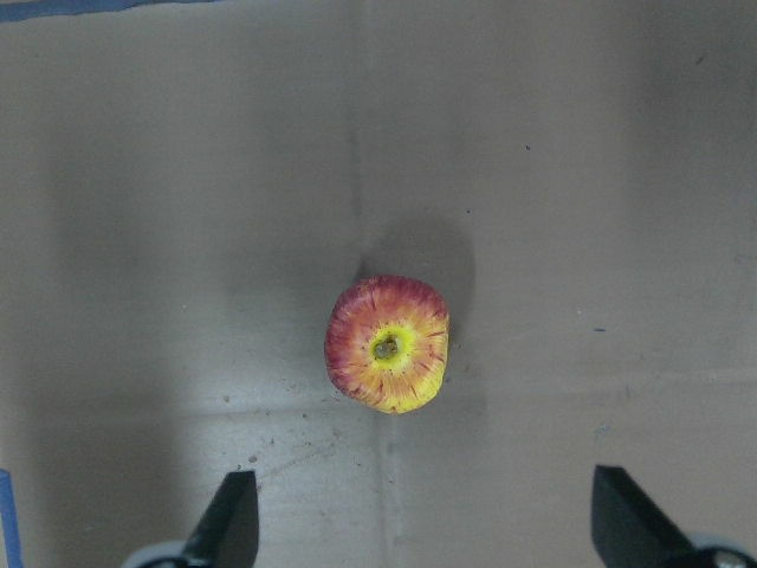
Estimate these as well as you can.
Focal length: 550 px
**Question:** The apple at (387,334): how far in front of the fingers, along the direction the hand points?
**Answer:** 10.9 cm.

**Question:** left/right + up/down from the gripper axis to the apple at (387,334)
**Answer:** 1.0 cm to the left, then 2.3 cm up.

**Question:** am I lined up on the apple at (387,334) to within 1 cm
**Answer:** No.

